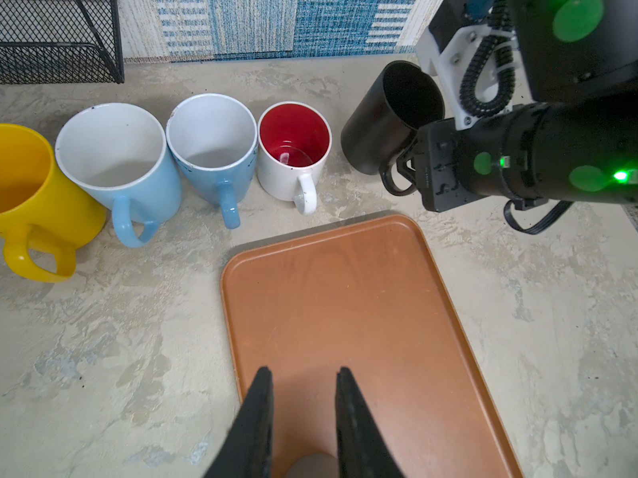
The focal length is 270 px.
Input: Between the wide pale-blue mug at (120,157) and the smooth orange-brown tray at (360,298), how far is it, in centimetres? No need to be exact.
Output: 30 centimetres
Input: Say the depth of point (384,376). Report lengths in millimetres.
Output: 312 millimetres
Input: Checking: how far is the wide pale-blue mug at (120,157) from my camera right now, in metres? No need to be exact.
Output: 0.27 metres
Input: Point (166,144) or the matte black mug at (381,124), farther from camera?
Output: The matte black mug at (381,124)
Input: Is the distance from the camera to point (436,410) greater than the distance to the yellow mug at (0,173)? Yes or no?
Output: Yes
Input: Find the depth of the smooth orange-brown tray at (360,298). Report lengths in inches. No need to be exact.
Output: 13 inches
